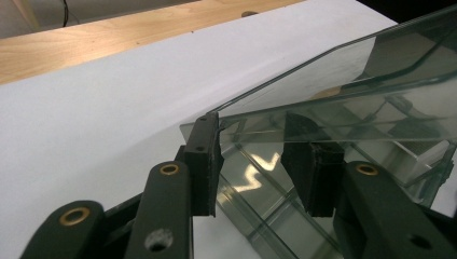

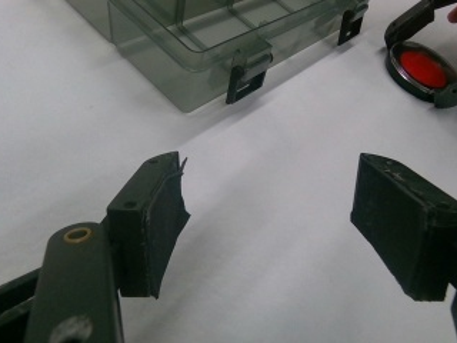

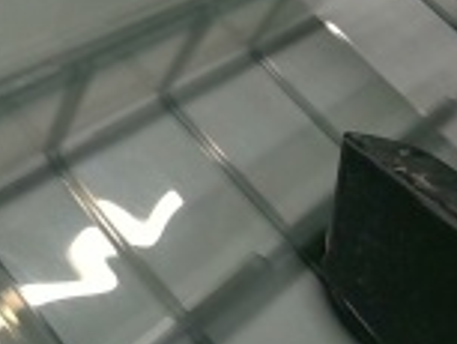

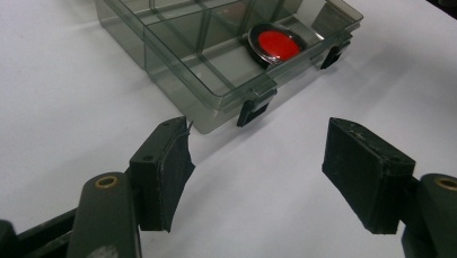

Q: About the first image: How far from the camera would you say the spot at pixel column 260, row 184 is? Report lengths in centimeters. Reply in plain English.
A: From the lens, the spot at pixel column 260, row 184 is about 18.3 centimeters away.
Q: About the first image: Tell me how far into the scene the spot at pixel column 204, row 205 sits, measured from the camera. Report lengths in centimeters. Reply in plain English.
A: The estimated depth of the spot at pixel column 204, row 205 from the camera is 8.3 centimeters.
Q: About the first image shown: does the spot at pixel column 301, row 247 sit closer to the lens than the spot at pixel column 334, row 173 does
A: No
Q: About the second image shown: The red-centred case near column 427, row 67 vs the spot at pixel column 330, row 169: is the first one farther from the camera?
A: Yes
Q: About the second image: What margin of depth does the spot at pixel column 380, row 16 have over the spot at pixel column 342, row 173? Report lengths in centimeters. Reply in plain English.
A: The depth of the spot at pixel column 380, row 16 exceeds that of the spot at pixel column 342, row 173 by 10.8 centimeters.
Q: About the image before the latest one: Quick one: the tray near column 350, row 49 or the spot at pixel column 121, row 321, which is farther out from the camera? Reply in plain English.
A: As for the spot at pixel column 121, row 321 and the tray near column 350, row 49, the farther away is the tray near column 350, row 49.
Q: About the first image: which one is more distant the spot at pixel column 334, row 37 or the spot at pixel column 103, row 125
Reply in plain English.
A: From the camera's viewpoint, the farther of the spot at pixel column 334, row 37 and the spot at pixel column 103, row 125 is the spot at pixel column 334, row 37.
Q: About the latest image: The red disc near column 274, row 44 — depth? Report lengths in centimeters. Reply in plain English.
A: Measured from the camera, the red disc near column 274, row 44 is 22.2 centimeters away.
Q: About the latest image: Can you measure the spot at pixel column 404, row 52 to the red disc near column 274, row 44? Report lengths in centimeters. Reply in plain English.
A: Going straight from the spot at pixel column 404, row 52 to the red disc near column 274, row 44 covers 20.0 centimeters.
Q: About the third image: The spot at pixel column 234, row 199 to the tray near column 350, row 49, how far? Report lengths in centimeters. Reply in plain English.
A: The distance from the spot at pixel column 234, row 199 to the tray near column 350, row 49 is 10.0 centimeters.
